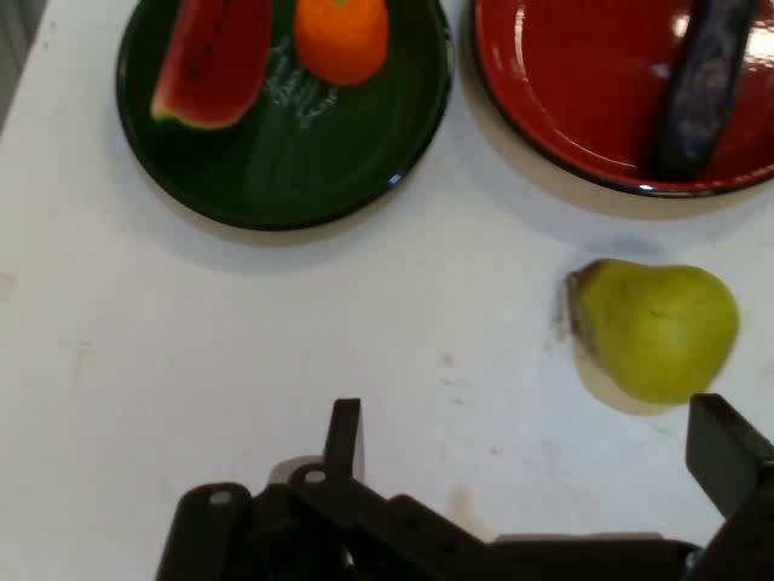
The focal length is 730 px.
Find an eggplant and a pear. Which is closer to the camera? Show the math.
Eggplant: pixel (703, 85), depth: about 44.1 cm
Pear: pixel (653, 328), depth: about 38.5 cm
Compare the depths: 38.5 < 44.1
Answer: pear
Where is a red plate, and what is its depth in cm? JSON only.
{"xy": [556, 98], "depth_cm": 48.3}
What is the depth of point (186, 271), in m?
0.485
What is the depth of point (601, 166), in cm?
47.0
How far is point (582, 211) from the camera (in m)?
0.472
